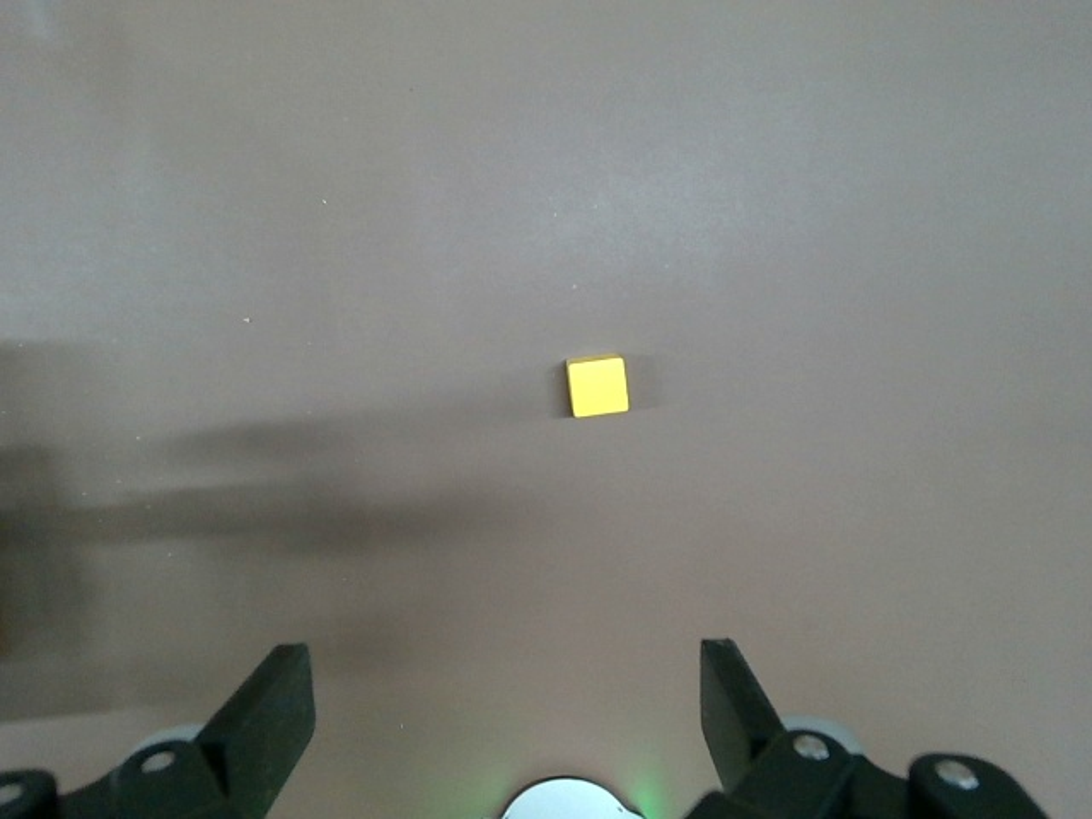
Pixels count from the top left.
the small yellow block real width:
2.0 in
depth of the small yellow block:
24.2 in
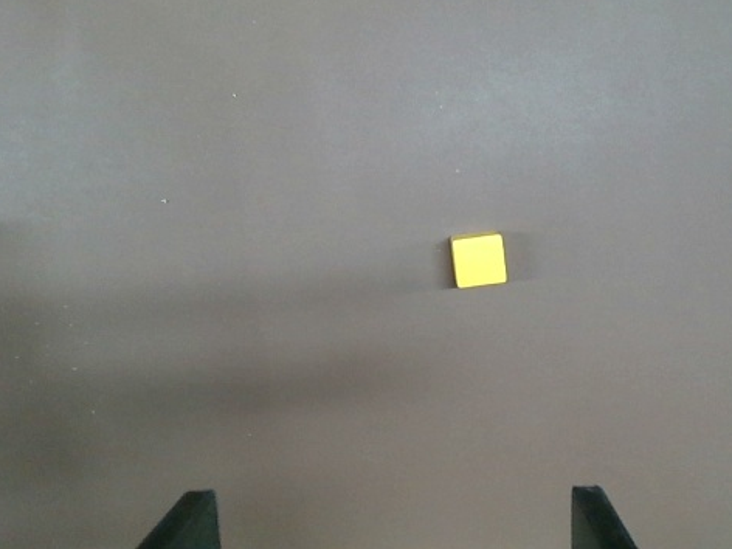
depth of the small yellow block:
24.4 in
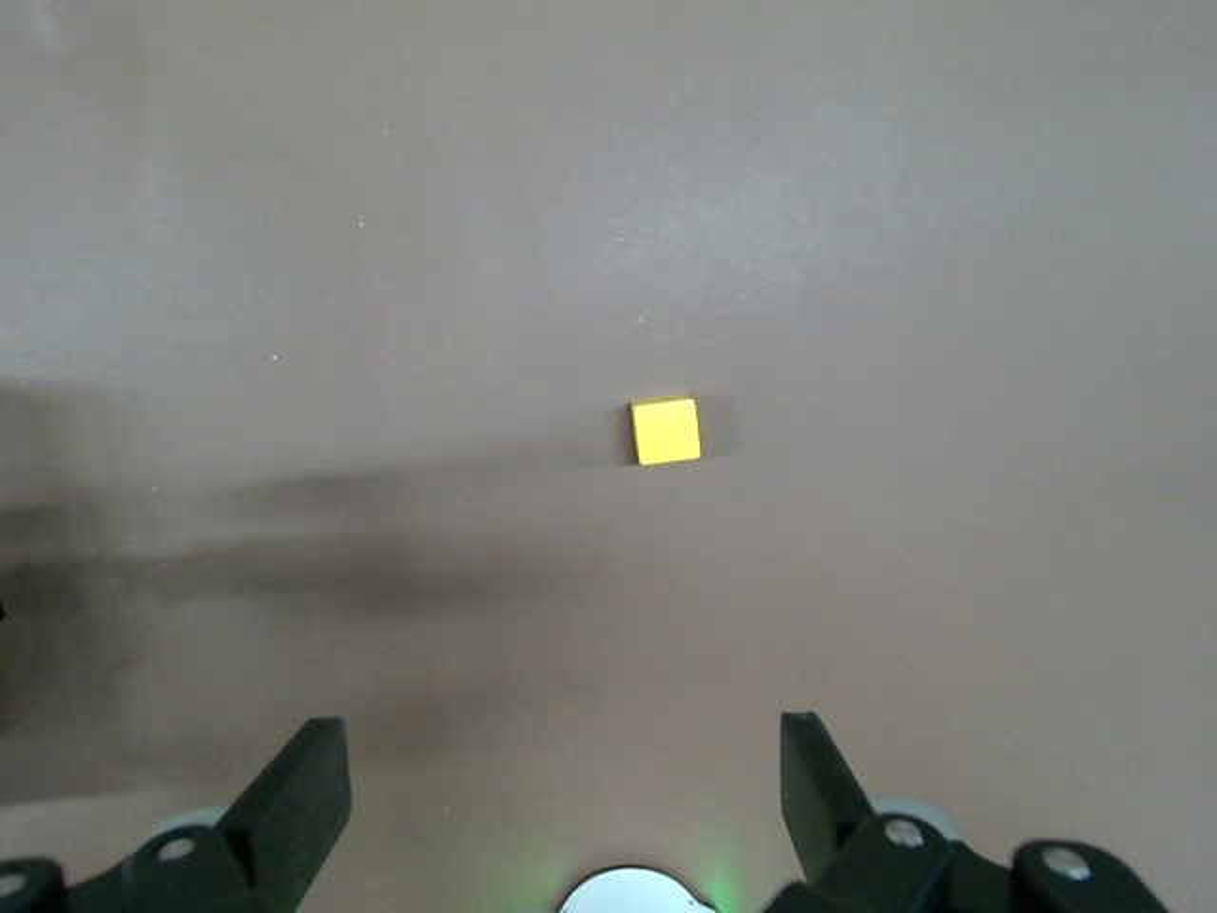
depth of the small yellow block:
24.1 in
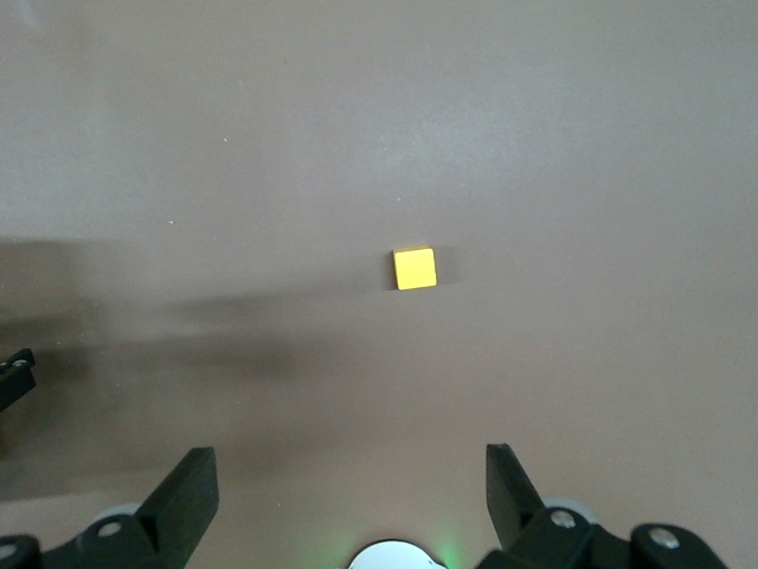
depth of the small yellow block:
24.1 in
